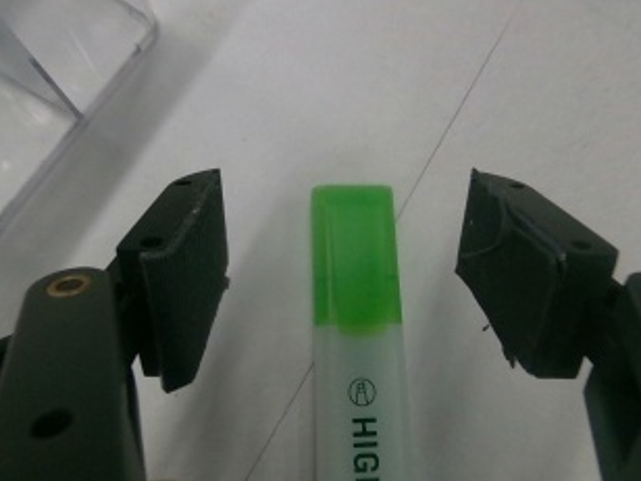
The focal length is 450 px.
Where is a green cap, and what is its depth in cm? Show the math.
Position in the image: (352, 209)
Edges: (354, 185), (358, 331)
Size in the image = sqrt((358 - 354)^2 + (331 - 185)^2) = 146 px
Actual size ≈ 4.0 cm
Depth = focal length * actual size / size in the image = 450 * 4.0 / 146 = 12.3 cm
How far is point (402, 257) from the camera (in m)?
0.137
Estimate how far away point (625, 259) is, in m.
0.144
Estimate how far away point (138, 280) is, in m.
0.078
